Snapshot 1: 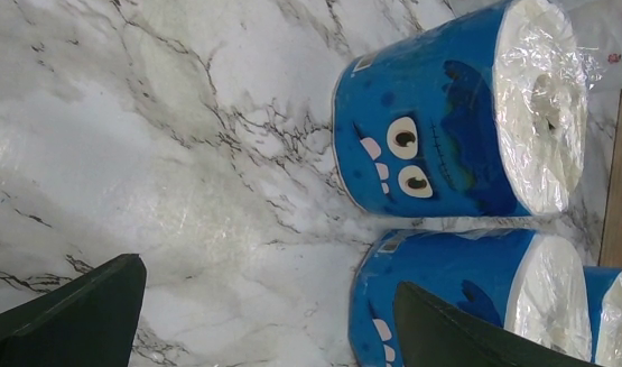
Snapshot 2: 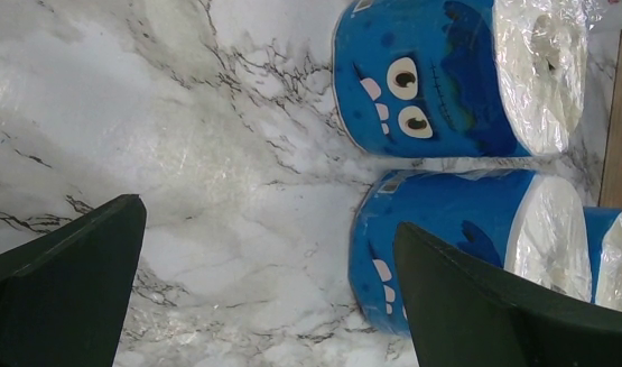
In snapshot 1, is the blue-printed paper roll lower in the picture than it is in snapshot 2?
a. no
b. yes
b
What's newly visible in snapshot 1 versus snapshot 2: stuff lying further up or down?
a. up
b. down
a
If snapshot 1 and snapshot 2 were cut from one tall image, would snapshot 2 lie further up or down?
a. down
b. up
a
